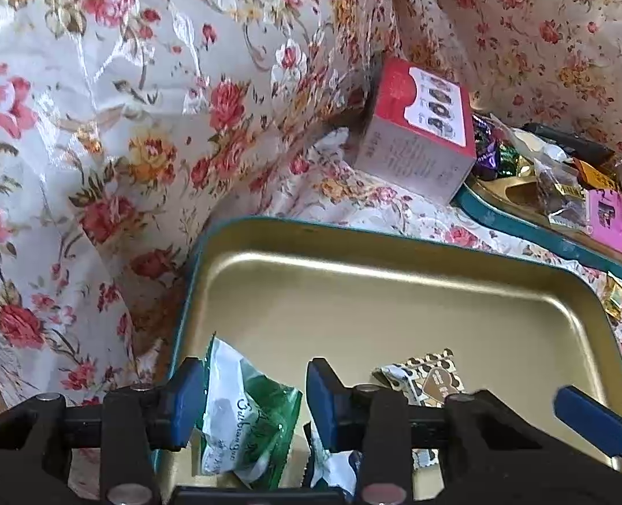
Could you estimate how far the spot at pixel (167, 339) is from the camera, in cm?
roughly 25.5 cm
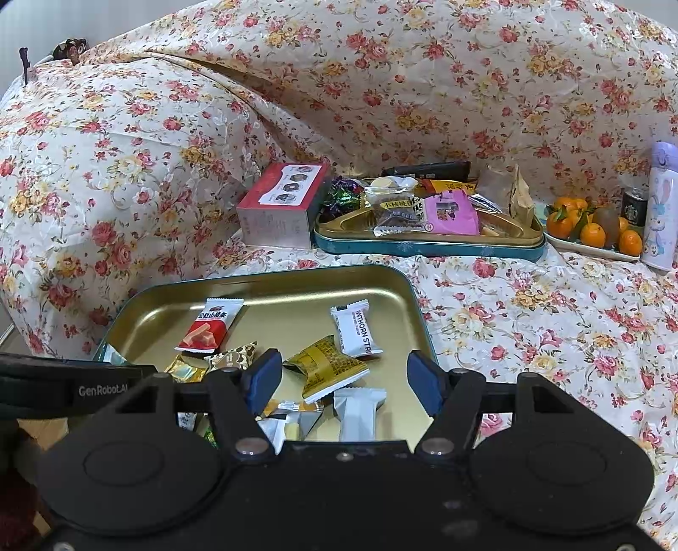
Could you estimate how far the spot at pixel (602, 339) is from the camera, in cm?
roughly 23.8 cm
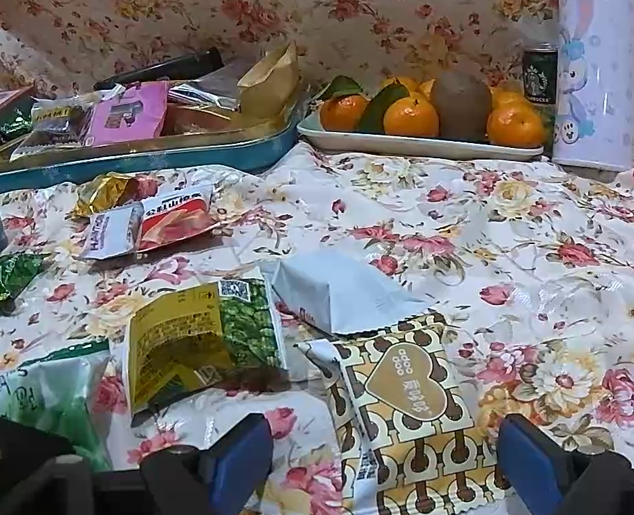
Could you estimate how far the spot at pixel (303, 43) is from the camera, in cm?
roughly 48.0 cm
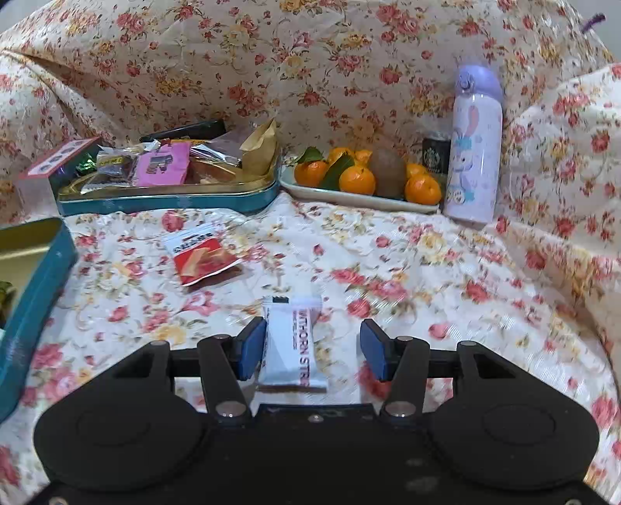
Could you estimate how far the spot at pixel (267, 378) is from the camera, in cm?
roughly 11.7 cm
